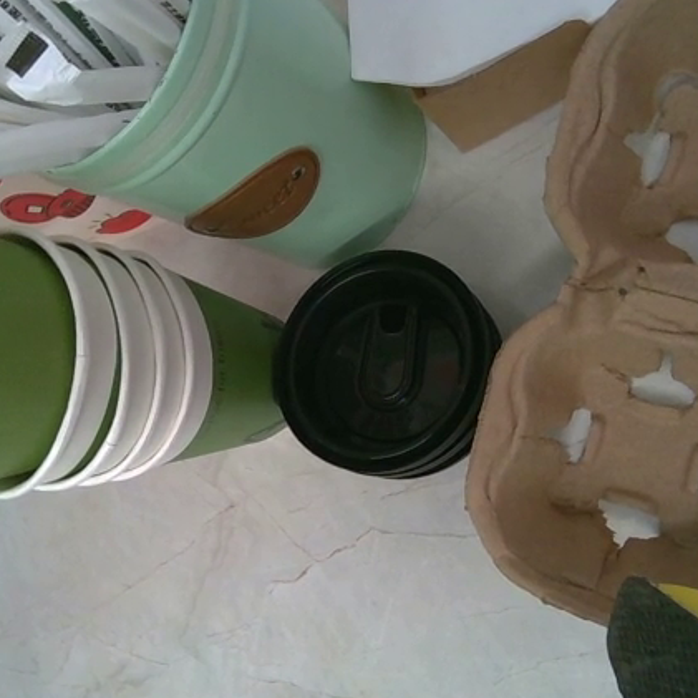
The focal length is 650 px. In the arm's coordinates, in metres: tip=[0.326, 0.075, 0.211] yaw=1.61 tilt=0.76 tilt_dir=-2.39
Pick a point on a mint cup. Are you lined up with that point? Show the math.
Mint cup: at (267, 110)
Going straight down, the gripper lands at: (559, 501)
Error right in the picture ≈ -0.063 m
Error up in the picture ≈ 0.132 m
Picture right, in the arm's axes = (cos(yaw), sin(yaw)) = (cos(1.61), sin(1.61)) = (-0.039, 0.999)
Picture up, in the arm's axes = (-sin(yaw), cos(yaw)) = (-0.999, -0.039)
Move = error right × picture right + error up × picture up = -0.063 × (-0.039, 0.999) + 0.132 × (-0.999, -0.039) = (-0.129, -0.068) m
Goal = tip + move = (0.326, 0.075) + (-0.129, -0.068) = (0.197, 0.007) m
Length of the move = √((-0.129)² + (-0.068)²) = 0.146 m
Lined up (within 0.02 m)? 0.146 ≥ 0.02, so no
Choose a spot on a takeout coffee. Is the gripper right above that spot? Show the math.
Takeout coffee: at (383, 360)
Going straight down, the gripper lands at: (559, 501)
Error right in the picture ≈ -0.066 m
Error up in the picture ≈ 0.059 m
Picture right, in the arm's axes = (cos(yaw), sin(yaw)) = (cos(1.61), sin(1.61)) = (-0.039, 0.999)
Picture up, in the arm's axes = (-sin(yaw), cos(yaw)) = (-0.999, -0.039)
Move = error right × picture right + error up × picture up = -0.066 × (-0.039, 0.999) + 0.059 × (-0.999, -0.039) = (-0.056, -0.068) m
Goal = tip + move = (0.326, 0.075) + (-0.056, -0.068) = (0.270, 0.007) m
Length of the move = √((-0.056)² + (-0.068)²) = 0.088 m
Lined up (within 0.02 m)? 0.088 ≥ 0.02, so no
